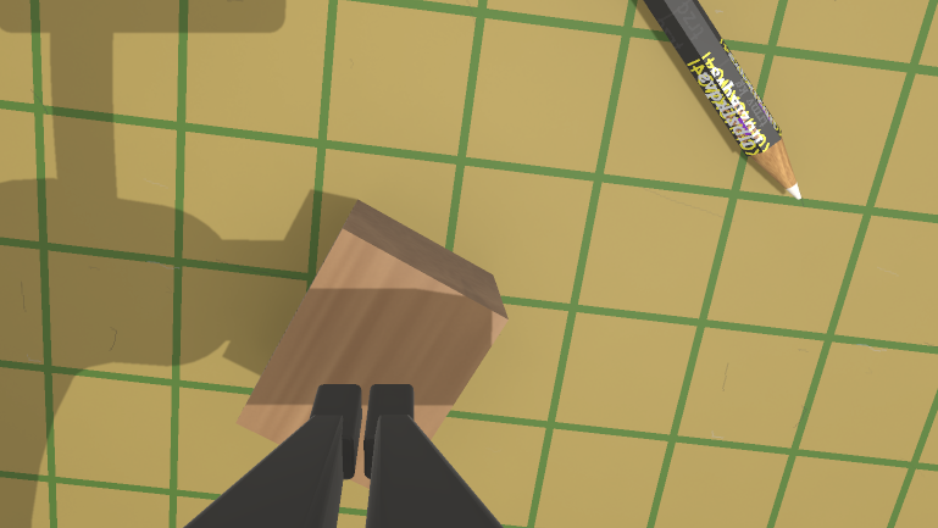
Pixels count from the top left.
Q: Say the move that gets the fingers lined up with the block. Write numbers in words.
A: right by zero centimetres, then up by one centimetre
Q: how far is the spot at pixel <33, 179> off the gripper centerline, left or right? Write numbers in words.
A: left by ten centimetres
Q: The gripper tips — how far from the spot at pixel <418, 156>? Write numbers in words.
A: eight centimetres
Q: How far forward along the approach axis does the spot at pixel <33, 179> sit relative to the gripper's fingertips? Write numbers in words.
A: six centimetres
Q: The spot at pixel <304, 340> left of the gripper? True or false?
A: true
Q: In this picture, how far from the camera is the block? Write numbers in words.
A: seventeen centimetres
